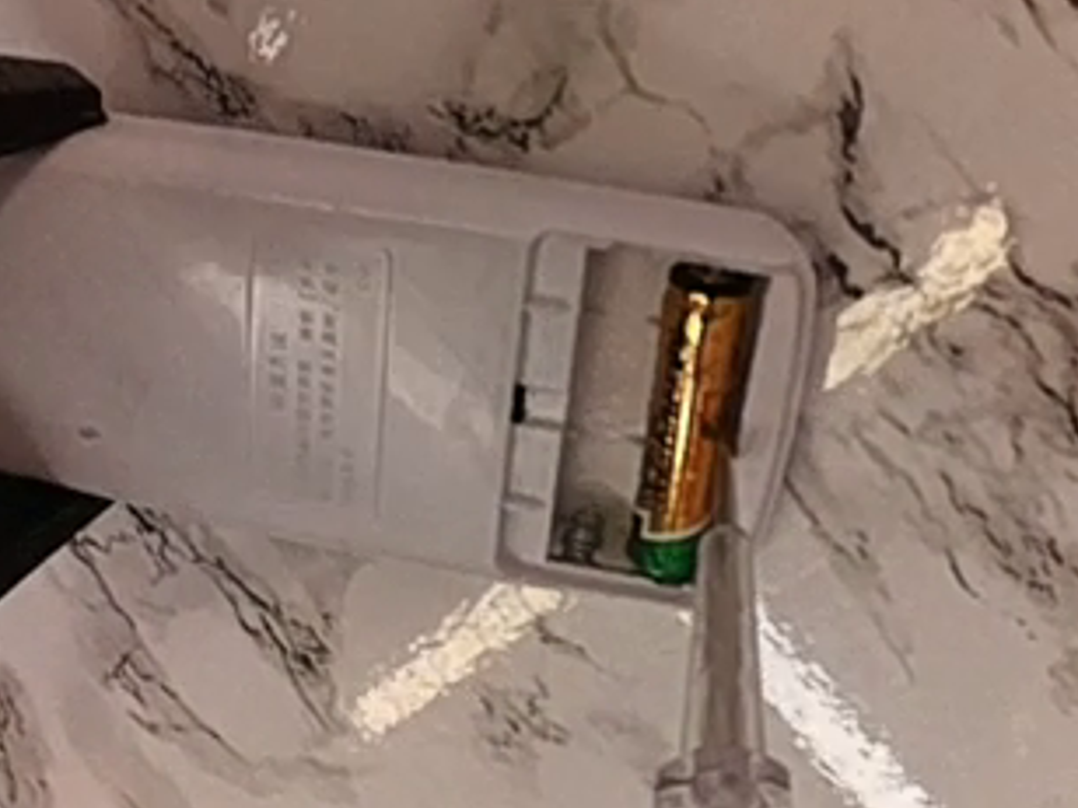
Prompt: Tell me how wide the battery at <705, 348> is. I need it in centimeters.
Response: 1.1

